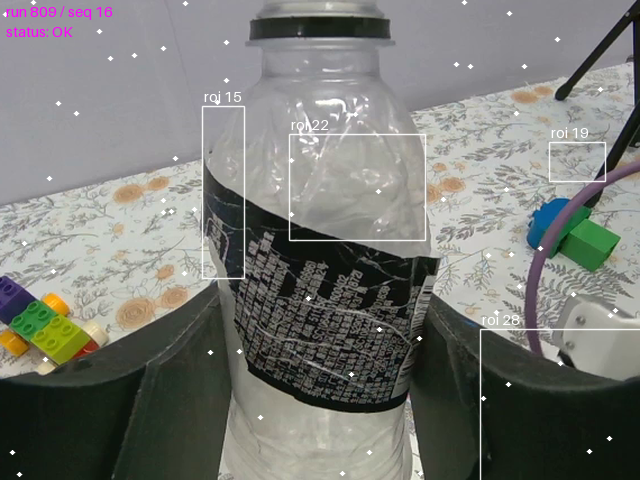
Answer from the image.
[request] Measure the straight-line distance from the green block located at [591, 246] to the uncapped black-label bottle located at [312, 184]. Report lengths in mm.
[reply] 439
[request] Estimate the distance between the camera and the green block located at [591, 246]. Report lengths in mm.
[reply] 434
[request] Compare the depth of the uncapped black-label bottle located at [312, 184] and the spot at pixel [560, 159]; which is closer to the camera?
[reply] uncapped black-label bottle located at [312, 184]
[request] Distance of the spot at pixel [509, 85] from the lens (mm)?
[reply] 730
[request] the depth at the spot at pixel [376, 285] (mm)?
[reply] 96
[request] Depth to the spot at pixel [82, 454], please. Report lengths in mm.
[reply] 57
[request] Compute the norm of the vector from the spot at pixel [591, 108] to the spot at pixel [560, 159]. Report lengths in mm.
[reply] 153
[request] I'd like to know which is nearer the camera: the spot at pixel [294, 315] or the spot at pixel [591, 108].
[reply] spot at pixel [294, 315]
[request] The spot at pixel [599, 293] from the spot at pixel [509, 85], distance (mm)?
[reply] 435
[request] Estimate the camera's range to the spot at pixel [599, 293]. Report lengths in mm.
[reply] 432
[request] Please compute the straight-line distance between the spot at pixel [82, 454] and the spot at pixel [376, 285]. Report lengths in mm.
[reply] 60
